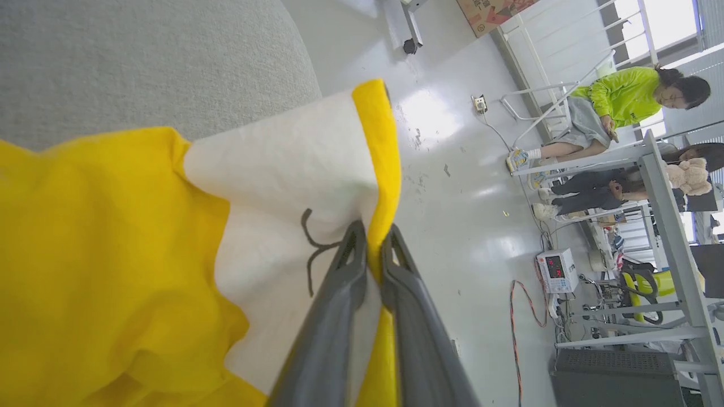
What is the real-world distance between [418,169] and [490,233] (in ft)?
1.963

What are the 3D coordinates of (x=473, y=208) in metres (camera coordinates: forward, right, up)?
(1.308, 0.518, -0.024)

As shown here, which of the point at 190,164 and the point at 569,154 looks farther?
the point at 569,154

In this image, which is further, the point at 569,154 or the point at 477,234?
the point at 569,154

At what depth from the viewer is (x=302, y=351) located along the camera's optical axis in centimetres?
5.6

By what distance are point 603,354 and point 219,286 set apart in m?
2.105

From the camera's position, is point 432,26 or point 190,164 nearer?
point 190,164

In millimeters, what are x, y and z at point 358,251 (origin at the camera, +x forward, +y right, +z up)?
(86, -1, -15)

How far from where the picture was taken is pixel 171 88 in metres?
0.156

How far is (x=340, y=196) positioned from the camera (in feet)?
0.313

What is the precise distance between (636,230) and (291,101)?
163.26 inches

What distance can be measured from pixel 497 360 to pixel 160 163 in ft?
4.474

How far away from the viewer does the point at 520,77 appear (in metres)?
2.603

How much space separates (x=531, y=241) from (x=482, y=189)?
2.203 feet

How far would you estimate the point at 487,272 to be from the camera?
1251 millimetres

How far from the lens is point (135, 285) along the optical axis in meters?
0.106

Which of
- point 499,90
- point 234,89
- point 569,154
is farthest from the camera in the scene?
point 499,90

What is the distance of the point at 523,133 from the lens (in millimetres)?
2241

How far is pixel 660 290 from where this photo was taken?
2.438 m

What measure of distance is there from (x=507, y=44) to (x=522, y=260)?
2101mm

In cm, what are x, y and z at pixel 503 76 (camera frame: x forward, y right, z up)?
(234.4, 119.2, 108.1)

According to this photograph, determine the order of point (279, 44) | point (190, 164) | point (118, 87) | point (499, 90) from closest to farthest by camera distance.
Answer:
point (190, 164) < point (118, 87) < point (279, 44) < point (499, 90)

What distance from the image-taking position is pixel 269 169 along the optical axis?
0.321ft
